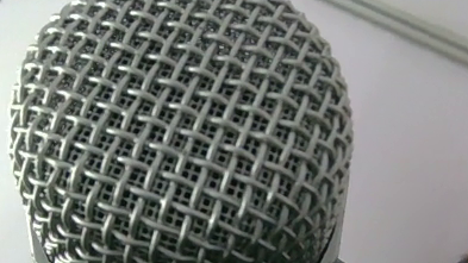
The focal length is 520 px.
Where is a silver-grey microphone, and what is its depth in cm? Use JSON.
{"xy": [182, 129], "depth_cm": 6.8}
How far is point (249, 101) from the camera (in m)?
0.071
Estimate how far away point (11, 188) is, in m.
0.834
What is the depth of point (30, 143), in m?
0.071
